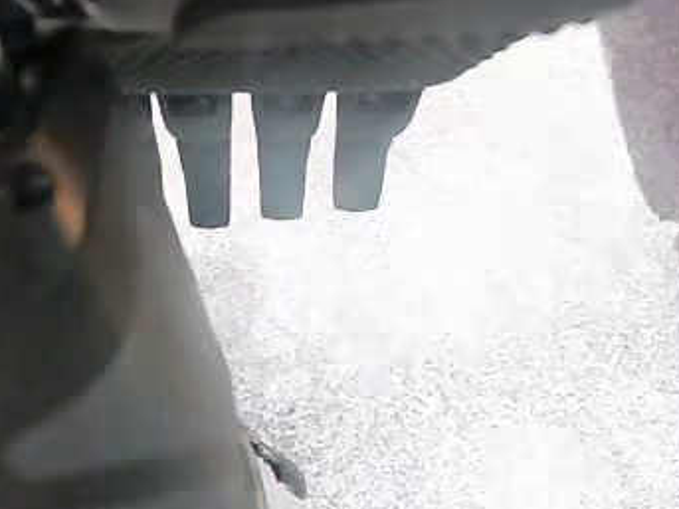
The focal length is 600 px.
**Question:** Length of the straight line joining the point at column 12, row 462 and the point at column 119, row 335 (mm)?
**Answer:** 20 mm

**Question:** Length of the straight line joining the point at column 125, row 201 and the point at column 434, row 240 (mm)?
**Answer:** 582 mm

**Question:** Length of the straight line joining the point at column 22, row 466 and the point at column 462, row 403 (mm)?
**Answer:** 543 mm

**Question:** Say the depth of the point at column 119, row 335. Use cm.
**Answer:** 6.4 cm

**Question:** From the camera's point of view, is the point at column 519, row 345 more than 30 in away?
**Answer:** nope

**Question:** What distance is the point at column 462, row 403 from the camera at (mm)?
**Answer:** 576 mm

